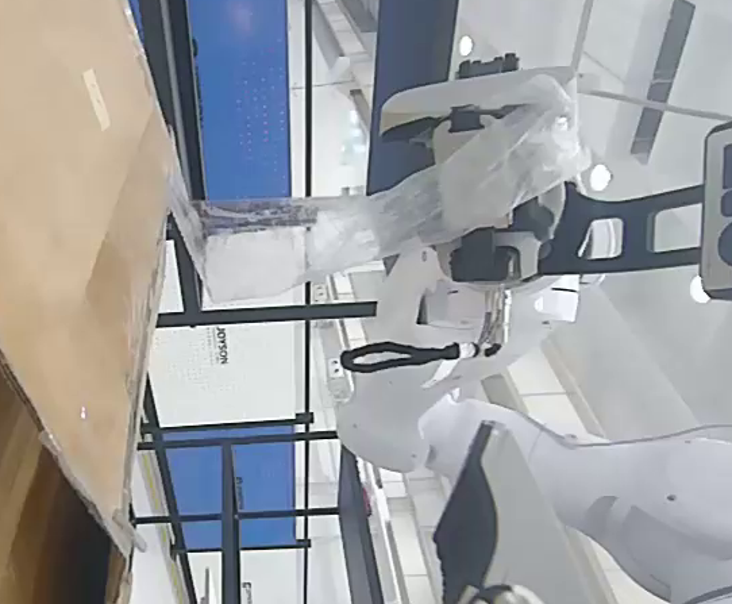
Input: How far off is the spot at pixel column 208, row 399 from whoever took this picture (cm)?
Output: That's 376.8 cm.
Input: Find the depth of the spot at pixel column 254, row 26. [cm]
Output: Estimated at 290.2 cm.
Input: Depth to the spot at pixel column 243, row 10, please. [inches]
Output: It's 112.5 in away.
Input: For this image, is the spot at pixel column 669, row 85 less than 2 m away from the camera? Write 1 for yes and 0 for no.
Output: 0
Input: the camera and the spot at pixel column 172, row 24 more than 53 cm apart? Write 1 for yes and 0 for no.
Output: 1
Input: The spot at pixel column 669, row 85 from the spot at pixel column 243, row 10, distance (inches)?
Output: About 115.0 in, straight-line.
